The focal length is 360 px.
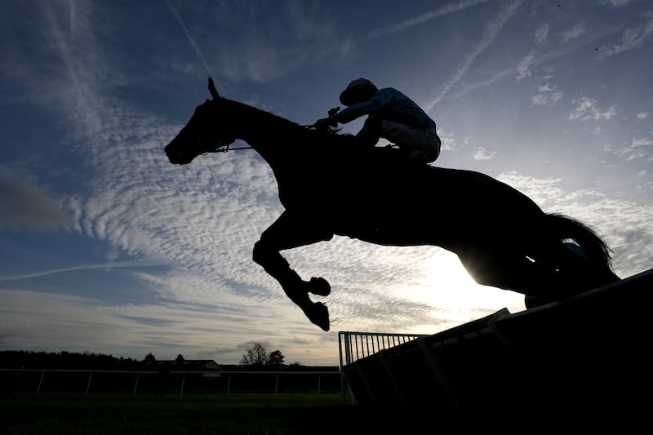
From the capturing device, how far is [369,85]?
3.60 metres

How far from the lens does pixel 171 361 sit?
52.6m

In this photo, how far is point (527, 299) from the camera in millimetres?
3092

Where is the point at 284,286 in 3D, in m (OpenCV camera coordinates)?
(-0.36, 0.60, 3.12)

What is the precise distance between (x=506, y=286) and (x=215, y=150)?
124 inches

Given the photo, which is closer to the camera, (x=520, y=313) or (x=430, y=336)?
(x=520, y=313)

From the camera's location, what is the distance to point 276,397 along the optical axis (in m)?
18.8

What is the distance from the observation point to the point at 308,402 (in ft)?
42.0

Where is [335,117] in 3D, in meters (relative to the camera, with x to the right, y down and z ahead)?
(0.08, -0.90, 3.24)

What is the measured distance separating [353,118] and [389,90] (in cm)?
47

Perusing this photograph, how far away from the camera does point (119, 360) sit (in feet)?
163

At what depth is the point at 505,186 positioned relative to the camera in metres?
3.04

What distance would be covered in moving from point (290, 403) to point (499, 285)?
37.3 feet

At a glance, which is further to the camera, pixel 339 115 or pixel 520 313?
pixel 339 115

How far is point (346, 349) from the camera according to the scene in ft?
32.9

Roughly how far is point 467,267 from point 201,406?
1061cm

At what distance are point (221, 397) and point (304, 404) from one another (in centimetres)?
788

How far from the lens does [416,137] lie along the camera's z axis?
3.14m

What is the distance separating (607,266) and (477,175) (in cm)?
135

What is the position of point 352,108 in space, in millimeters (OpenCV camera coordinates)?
(222, -939, 3115)
